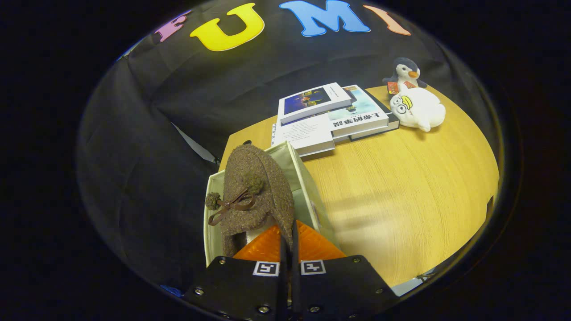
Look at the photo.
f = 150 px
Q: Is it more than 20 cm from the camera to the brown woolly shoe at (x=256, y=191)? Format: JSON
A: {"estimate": false}
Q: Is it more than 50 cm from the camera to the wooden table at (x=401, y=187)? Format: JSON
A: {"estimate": false}
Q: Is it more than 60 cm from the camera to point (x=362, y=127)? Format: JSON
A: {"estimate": false}
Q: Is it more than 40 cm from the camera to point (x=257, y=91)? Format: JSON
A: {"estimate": true}
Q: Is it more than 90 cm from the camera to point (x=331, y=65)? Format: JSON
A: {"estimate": false}
